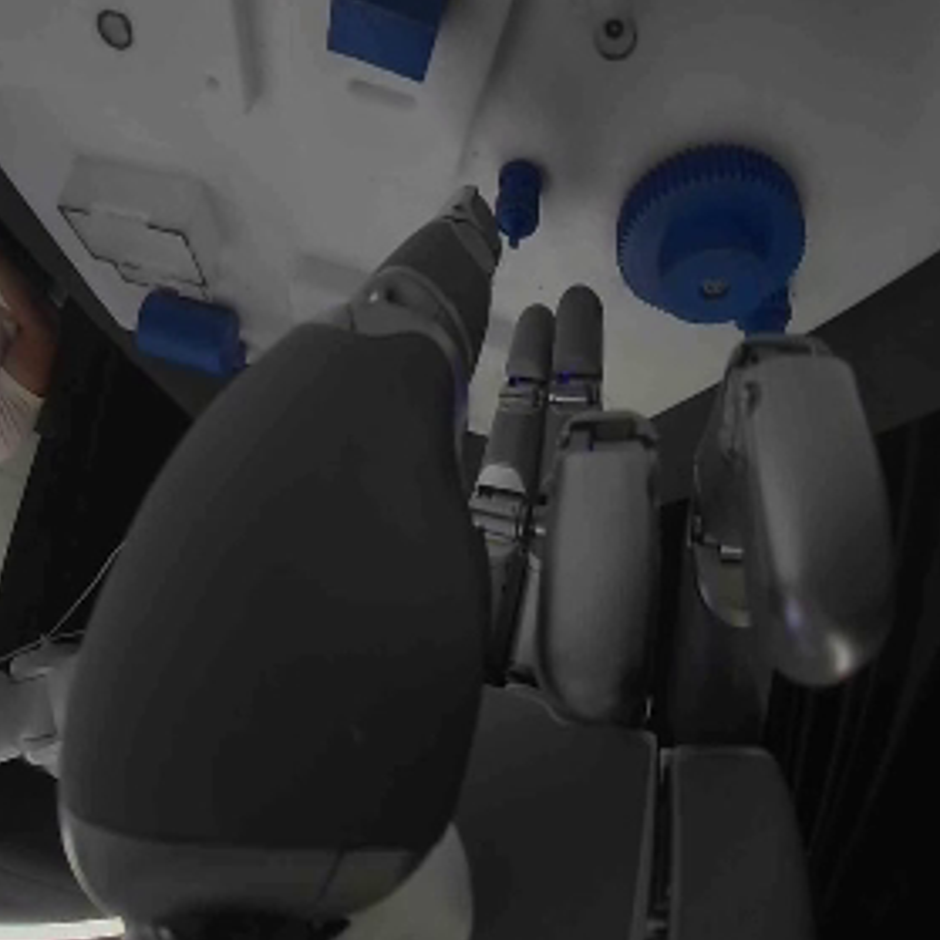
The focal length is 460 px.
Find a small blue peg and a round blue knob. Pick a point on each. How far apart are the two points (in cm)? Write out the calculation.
Small blue peg: at (517, 200), depth ≈ 12.9 cm
Round blue knob: at (705, 230), depth ≈ 11.1 cm
Gap across the image ≈ 5.4 cm
Depth gap = 12.9 - 11.1 = 1.8 cm
Straight-line distance = √(gap across the image² + depth gap²) = √(5.4² + 1.8²) = 5.7 cm
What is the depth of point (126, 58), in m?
0.106
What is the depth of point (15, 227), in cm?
23.3
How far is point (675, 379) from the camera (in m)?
0.212
